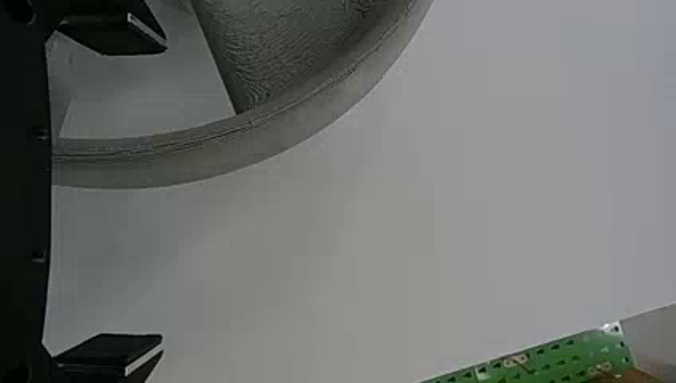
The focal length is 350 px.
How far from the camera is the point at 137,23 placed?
0.367ft

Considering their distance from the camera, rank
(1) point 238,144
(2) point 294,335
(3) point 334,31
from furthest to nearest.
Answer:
1. (2) point 294,335
2. (3) point 334,31
3. (1) point 238,144

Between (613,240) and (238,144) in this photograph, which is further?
(613,240)

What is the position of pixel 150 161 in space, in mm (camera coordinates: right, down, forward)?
(-64, -11, 115)

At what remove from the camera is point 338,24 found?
0.479 ft

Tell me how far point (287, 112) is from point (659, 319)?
136.4cm

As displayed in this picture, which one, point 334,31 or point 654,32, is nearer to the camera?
point 334,31

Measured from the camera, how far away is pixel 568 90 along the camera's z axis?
0.23 meters

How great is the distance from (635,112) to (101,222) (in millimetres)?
361

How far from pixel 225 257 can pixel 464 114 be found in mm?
182

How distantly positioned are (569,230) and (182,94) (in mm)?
270

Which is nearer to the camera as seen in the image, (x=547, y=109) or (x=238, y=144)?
(x=238, y=144)

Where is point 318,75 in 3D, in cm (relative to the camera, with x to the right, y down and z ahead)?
(-0.8, -4.3, 12.5)

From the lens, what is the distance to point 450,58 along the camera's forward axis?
0.23 metres

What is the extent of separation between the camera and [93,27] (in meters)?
0.11

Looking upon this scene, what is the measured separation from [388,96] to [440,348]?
167mm

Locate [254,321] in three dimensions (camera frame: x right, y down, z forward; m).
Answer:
(-0.055, 0.081, 0.219)

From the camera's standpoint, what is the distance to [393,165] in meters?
0.23

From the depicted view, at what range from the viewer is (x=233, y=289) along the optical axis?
22.0 cm

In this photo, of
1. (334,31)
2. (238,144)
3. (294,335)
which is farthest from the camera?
(294,335)

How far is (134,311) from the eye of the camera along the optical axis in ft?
0.72

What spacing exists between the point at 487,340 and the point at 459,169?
112 mm

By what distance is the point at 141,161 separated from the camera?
115mm
